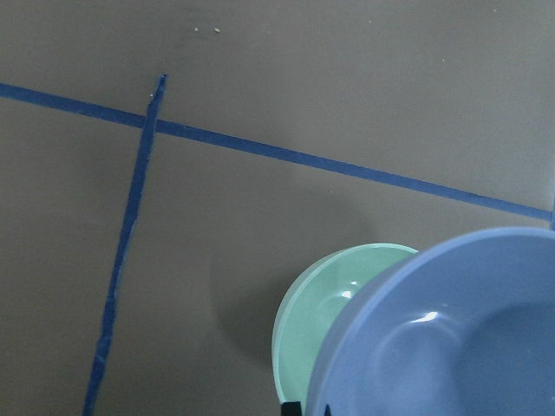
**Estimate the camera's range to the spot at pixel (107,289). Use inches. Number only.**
11.8

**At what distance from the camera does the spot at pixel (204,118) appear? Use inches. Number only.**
12.4

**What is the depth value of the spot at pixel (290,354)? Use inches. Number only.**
12.1

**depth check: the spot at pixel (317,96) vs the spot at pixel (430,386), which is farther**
spot at pixel (317,96)

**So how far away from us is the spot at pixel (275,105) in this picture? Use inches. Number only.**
12.9

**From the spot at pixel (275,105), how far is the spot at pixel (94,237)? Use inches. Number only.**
6.8

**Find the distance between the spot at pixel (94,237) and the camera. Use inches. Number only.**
11.7

